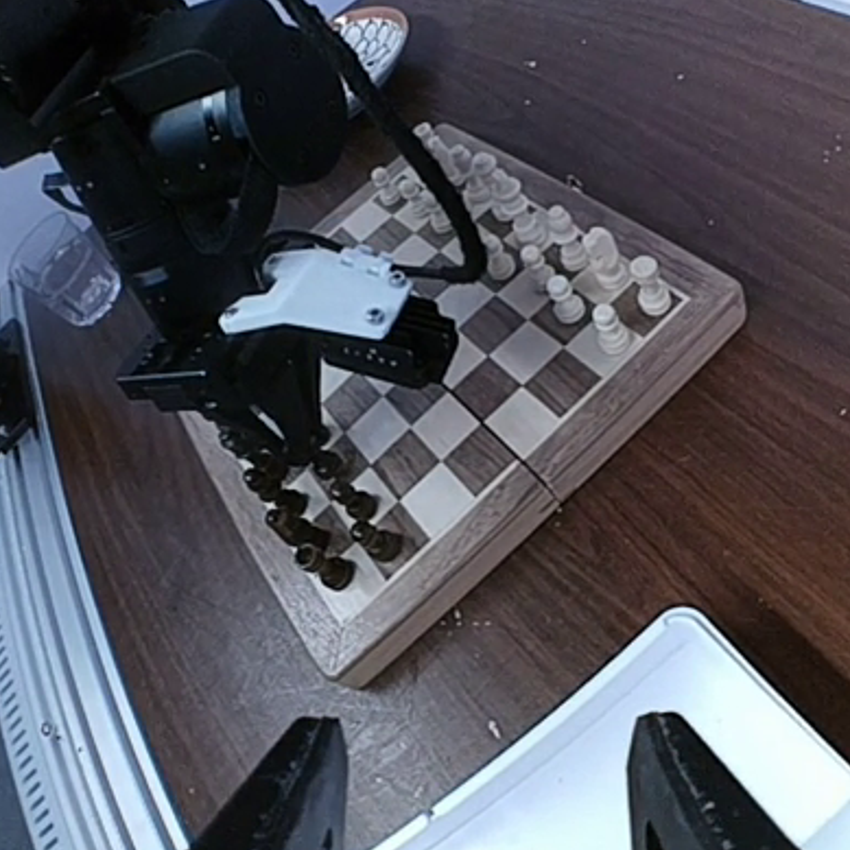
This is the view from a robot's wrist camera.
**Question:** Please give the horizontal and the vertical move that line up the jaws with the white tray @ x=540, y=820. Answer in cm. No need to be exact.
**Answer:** I'd say 3 cm to the right and 21 cm down.

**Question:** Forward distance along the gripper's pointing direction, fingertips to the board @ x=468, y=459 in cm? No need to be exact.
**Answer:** 26 cm in the pointing direction.

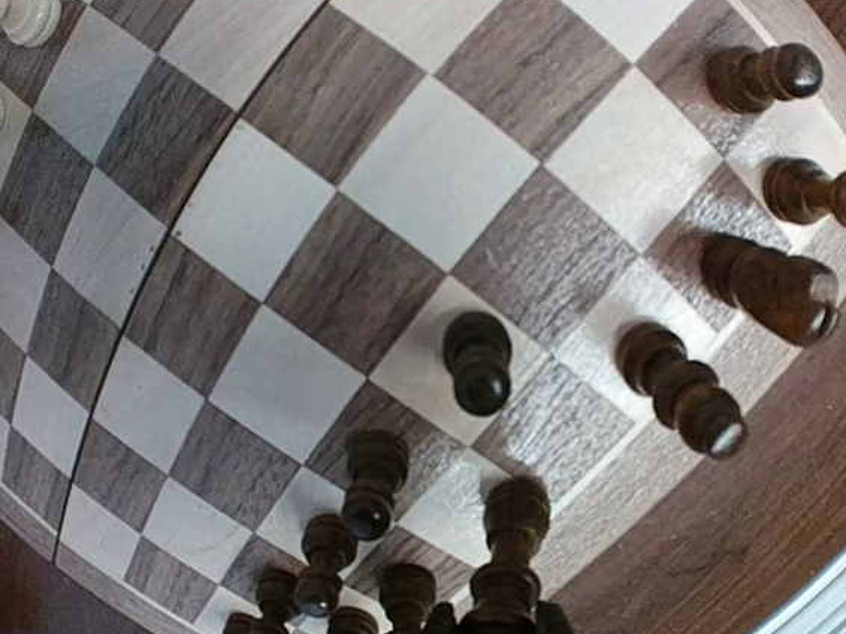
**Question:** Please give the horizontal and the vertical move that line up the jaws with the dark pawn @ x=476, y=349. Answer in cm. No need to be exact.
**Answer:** I'd say 0 cm to the left and 5 cm up.

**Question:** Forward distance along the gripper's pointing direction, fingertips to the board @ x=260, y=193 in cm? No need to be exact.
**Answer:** 4 cm in the pointing direction.

